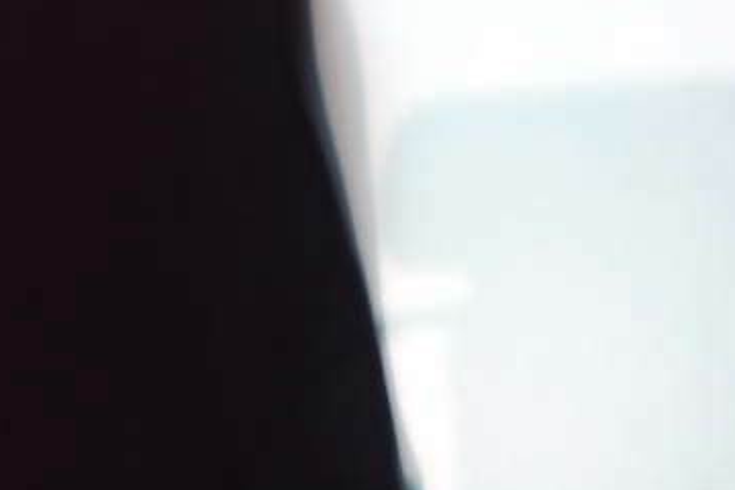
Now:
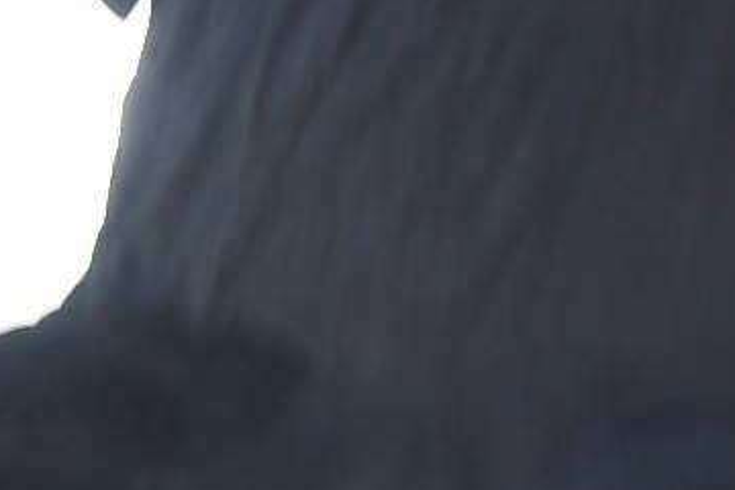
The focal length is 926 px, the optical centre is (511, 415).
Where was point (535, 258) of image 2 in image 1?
out of view
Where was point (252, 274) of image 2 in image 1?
out of view
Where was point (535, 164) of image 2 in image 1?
out of view
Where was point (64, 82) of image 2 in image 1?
out of view
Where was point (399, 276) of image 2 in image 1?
out of view
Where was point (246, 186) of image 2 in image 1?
out of view
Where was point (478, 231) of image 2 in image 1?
out of view
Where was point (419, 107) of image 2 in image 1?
out of view
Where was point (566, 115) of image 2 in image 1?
out of view
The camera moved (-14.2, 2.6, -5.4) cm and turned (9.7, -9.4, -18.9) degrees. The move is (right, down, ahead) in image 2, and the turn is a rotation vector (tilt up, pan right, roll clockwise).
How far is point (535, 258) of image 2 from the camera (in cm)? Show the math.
Same point in image 1: out of view, so can't triangulate
Depth ≈ 32.2 cm
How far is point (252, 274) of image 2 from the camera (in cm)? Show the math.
Same point in image 1: out of view, so can't triangulate
Depth ≈ 41.5 cm
